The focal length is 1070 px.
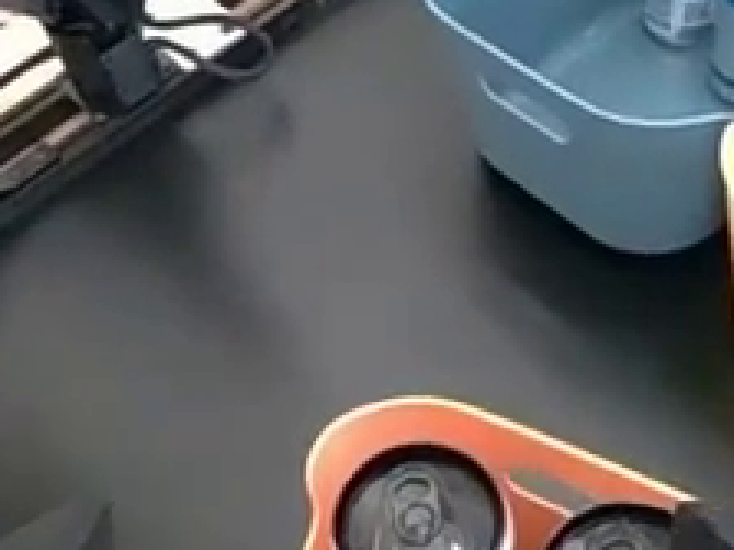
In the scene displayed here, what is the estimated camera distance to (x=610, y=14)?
2.188 ft

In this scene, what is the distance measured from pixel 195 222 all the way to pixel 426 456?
0.330 meters

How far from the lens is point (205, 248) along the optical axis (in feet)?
2.053

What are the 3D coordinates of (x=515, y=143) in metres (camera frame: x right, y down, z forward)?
(0.074, -0.066, 0.557)

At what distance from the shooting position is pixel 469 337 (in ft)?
1.824

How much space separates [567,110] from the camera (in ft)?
1.588

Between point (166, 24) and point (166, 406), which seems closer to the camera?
point (166, 406)

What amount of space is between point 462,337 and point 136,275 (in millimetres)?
199

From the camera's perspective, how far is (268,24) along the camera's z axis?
725 millimetres

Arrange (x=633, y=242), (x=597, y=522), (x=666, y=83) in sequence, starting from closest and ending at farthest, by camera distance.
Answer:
(x=597, y=522), (x=633, y=242), (x=666, y=83)

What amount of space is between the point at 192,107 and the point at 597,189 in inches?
11.69

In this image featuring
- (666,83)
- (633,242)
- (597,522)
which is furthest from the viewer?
(666,83)

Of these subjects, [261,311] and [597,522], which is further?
[261,311]

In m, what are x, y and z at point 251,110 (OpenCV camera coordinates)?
(-0.075, -0.104, 0.690)

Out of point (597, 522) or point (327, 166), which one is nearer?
point (597, 522)

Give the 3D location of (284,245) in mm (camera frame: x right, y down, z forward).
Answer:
(-48, -16, 616)

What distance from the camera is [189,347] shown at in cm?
58.4

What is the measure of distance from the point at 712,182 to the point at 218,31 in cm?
34.6

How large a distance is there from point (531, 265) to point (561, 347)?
0.055 meters

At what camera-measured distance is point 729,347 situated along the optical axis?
0.526 meters

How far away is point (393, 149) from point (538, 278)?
0.427 ft

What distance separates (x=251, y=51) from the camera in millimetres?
714

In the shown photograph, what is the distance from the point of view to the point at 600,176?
508 mm
